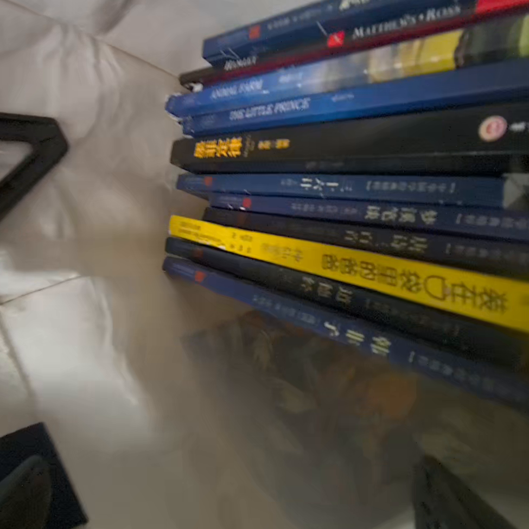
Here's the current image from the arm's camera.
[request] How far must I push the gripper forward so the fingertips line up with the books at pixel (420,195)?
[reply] about 61 mm
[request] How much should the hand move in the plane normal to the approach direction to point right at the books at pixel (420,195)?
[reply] 64 mm to the right / 52 mm up
